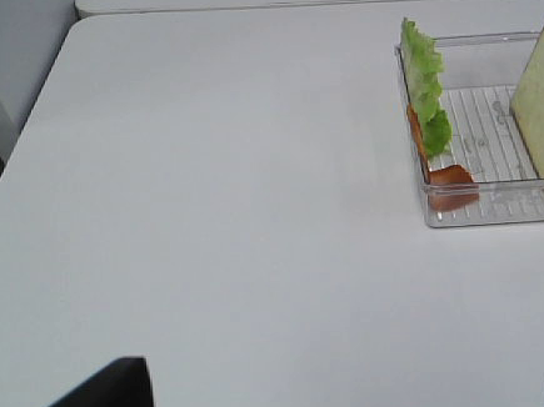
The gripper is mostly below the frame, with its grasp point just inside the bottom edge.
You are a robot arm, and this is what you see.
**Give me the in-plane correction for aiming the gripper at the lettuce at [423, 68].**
Move 6 cm to the right and 2 cm up.

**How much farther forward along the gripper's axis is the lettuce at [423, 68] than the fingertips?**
That'd be 39 cm.

